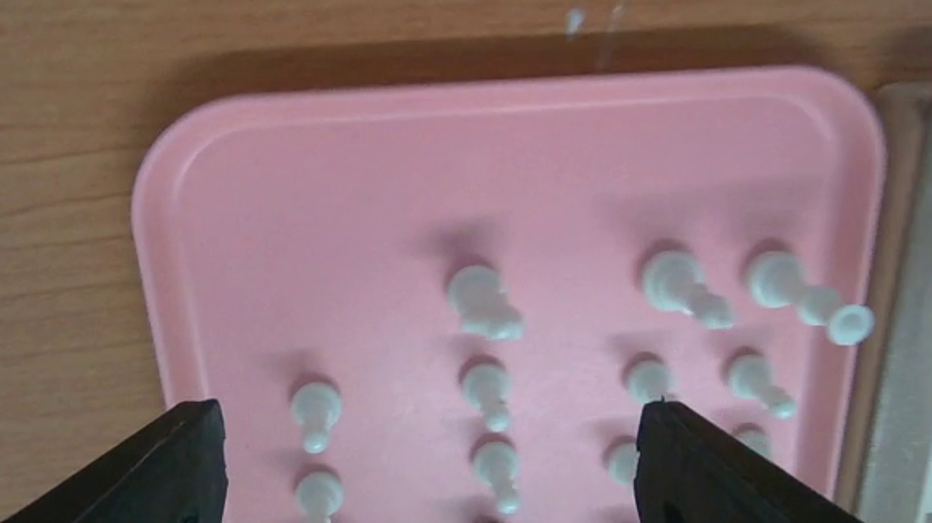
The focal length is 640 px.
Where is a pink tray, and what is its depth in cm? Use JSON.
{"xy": [307, 221], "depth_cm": 18.8}
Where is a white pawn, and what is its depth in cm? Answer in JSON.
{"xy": [778, 285], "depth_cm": 20.0}
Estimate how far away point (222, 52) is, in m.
0.175
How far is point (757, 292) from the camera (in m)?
0.204
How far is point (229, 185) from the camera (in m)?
0.182
